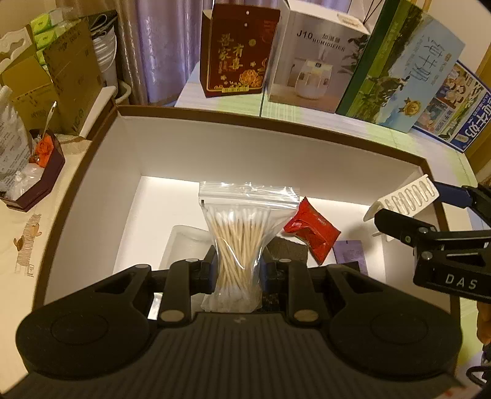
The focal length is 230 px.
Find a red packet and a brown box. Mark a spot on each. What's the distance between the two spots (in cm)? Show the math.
Red packet: at (307, 225), depth ~ 24.5 cm
Brown box: at (237, 35), depth ~ 28.9 cm
Difference across the image ~ 28.7 cm
Depth difference = 28.9 - 24.5 = 4.4 cm
Total distance = sqrt(difference across the image**2 + depth difference**2) = sqrt(28.7**2 + 4.4**2) = 29.0 cm
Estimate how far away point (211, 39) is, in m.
0.286
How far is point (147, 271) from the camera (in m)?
0.088
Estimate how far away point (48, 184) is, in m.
0.536
